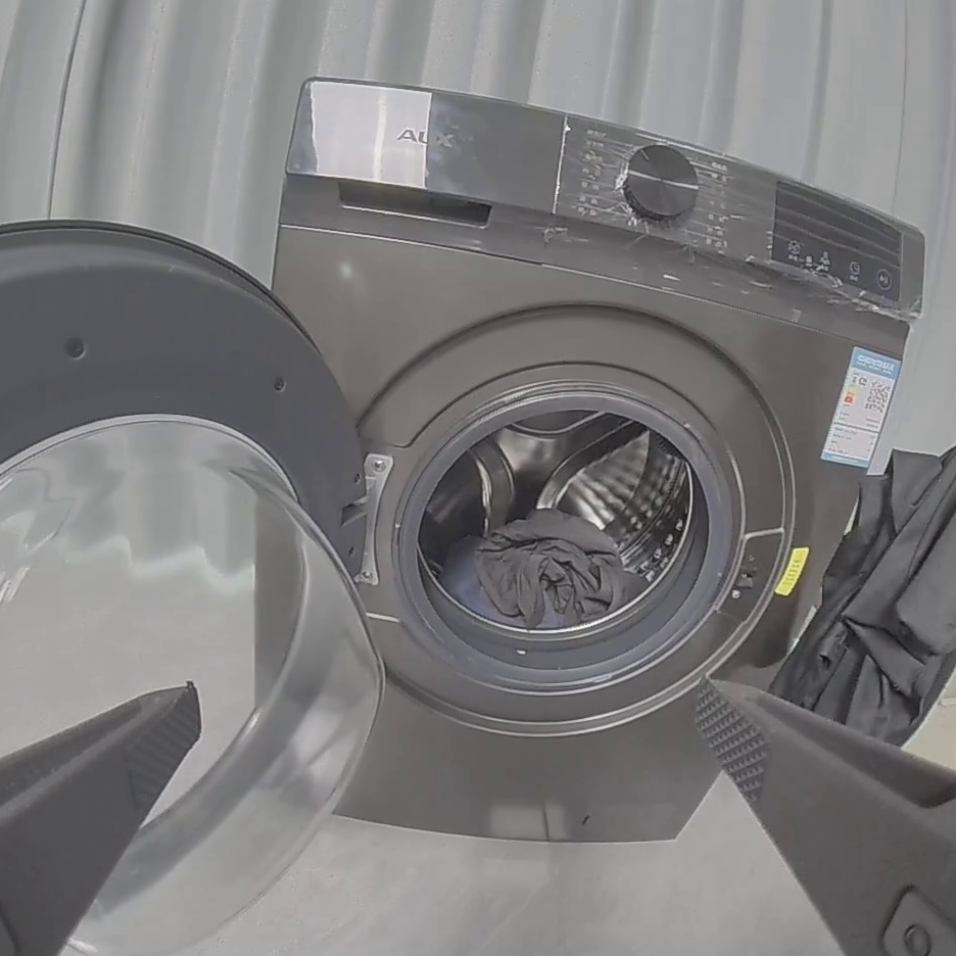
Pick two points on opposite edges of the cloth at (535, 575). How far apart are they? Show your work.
True size ~ 17.8 cm
Edge pixels: (485, 595), (615, 544)
Apparent size = sqrt((615 - 485)**2 + (595 - 544)**2) = 140 px
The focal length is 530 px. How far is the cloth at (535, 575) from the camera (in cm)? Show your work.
Depth = focal length * true size / apparent size = 530 * 17.8 / 140 = 67.4 cm
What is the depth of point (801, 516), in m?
0.46
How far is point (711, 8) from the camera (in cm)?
74.8
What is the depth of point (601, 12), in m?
0.78
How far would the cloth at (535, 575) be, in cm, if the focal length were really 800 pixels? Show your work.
Depth = focal length * true size / apparent size = 800 * 17.8 / 140 = 101.7 cm
